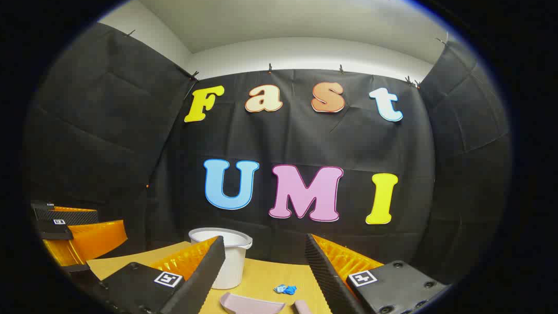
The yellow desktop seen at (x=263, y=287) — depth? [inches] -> 18.4 inches
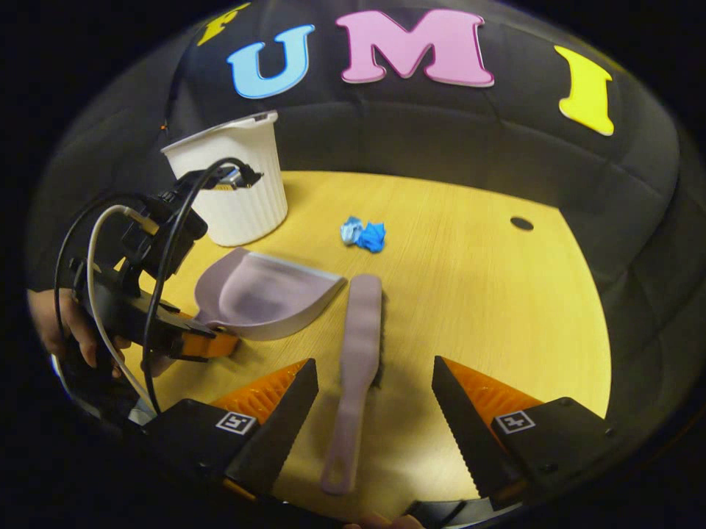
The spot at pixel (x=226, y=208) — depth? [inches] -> 14.7 inches
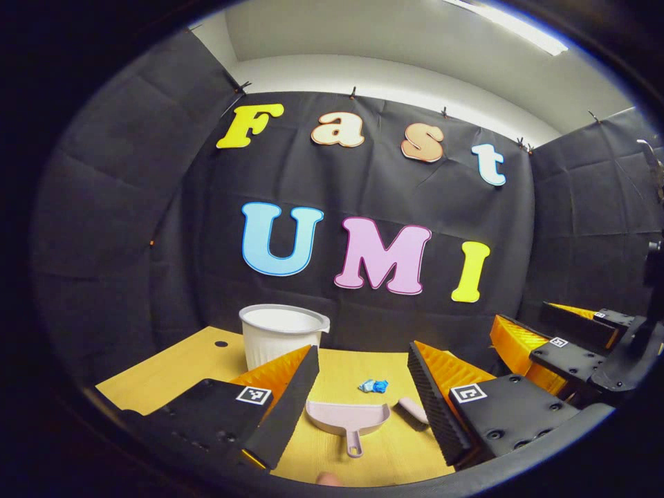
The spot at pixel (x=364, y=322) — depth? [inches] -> 29.8 inches
